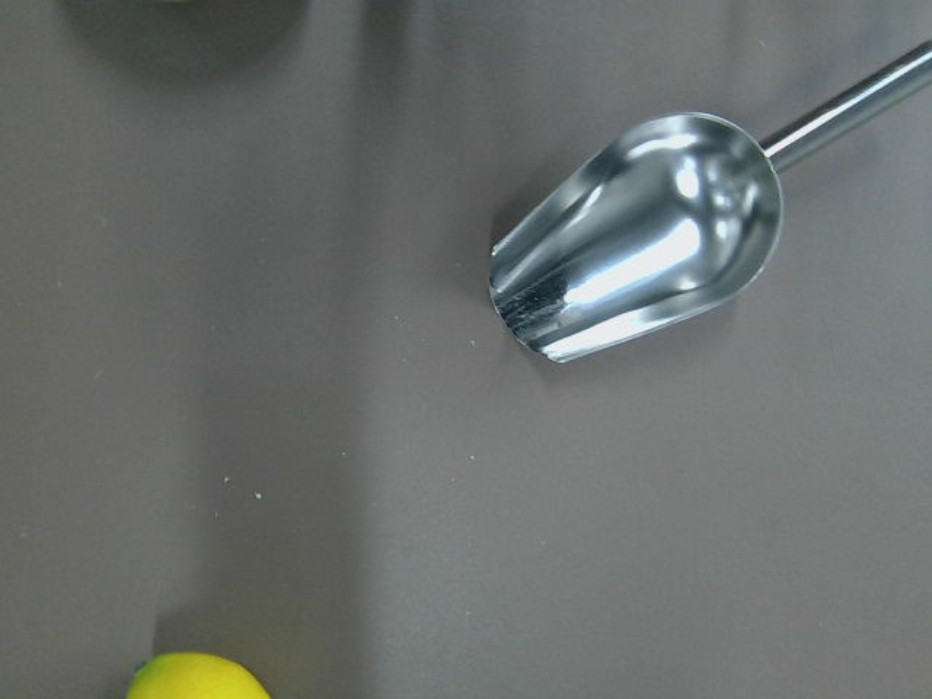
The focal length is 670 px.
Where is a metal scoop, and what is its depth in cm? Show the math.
Position in the image: (664, 224)
Endpoints: (689, 114), (754, 276)
Size in pixels = sqrt((754 - 689)**2 + (276 - 114)**2) = 175 px
True size ~ 8.6 cm
Distance = focal length * true size / size in pixels = 670 * 8.6 / 175 = 32.9 cm
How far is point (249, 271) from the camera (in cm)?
36.4
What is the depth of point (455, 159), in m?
0.365
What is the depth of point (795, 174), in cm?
37.2
